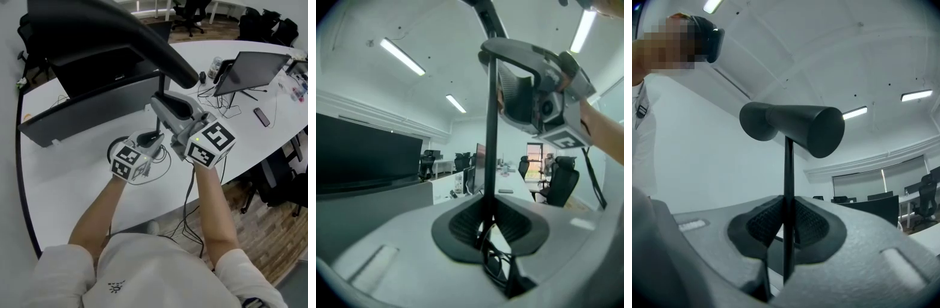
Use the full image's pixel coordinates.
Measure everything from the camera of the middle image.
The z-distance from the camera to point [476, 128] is 4.396 metres.
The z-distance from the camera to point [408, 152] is 0.495 metres.
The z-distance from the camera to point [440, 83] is 2.606 metres.
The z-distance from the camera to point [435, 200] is 0.699 metres.
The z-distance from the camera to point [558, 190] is 0.786 metres.
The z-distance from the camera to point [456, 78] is 2.425 metres.
